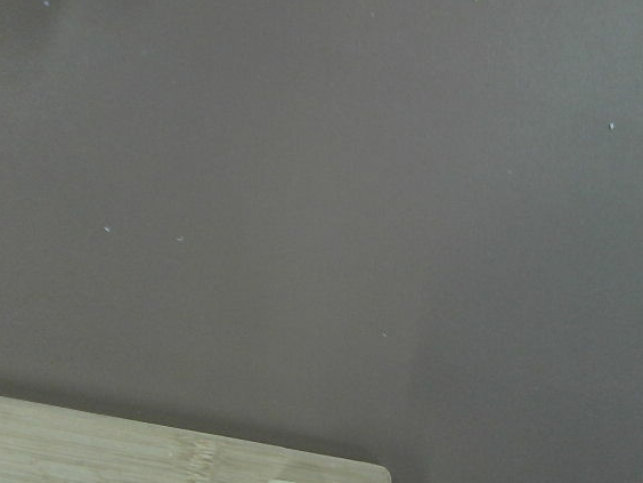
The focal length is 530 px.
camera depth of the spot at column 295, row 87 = 29.8 cm.
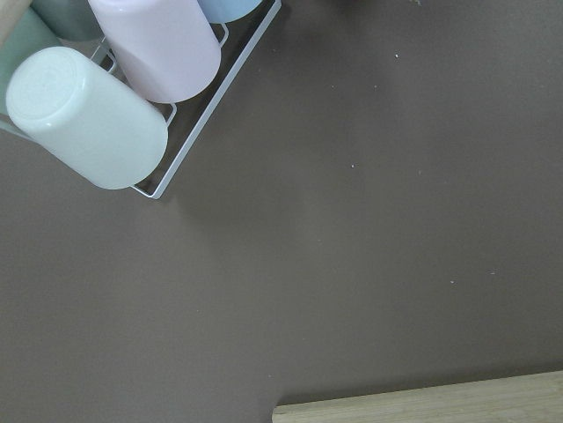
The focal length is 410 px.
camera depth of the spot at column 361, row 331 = 36.4 cm.
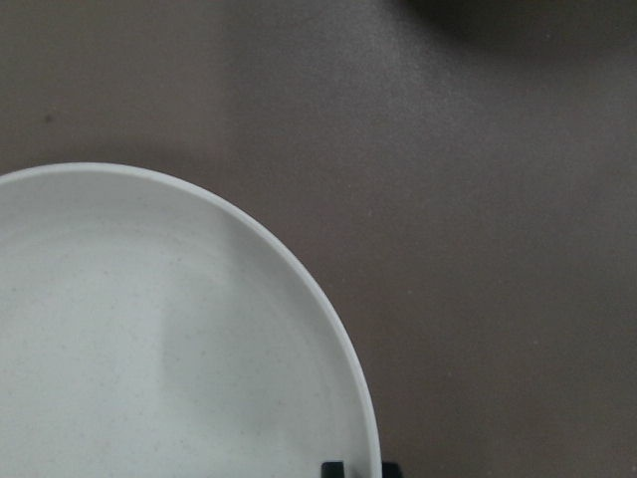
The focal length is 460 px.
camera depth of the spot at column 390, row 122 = 17.3 cm.
